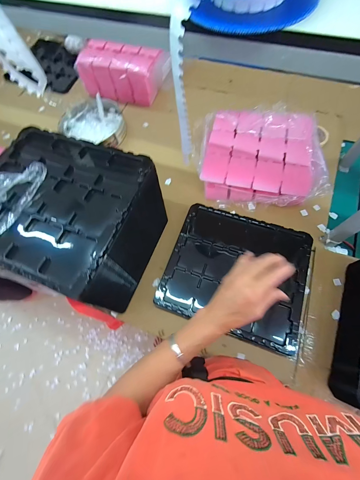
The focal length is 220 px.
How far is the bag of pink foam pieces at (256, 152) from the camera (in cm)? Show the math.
Opposite edges: (198, 163), (325, 162)
True span ≈ 42.3 cm
Span in pixels = √((325 - 198)² + (163 - 162)²) = 127 px
Distance = focal length · true span / span in pixels = 220 · 42.3 / 127 = 73.3 cm
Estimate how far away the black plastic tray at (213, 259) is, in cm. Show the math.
Opposite edges: (170, 256), (304, 300)
True span ≈ 39.9 cm
Span in pixels = √((304 - 170)² + (300 - 256)²) = 141 px
Distance = focal length · true span / span in pixels = 220 · 39.9 / 141 = 62.3 cm
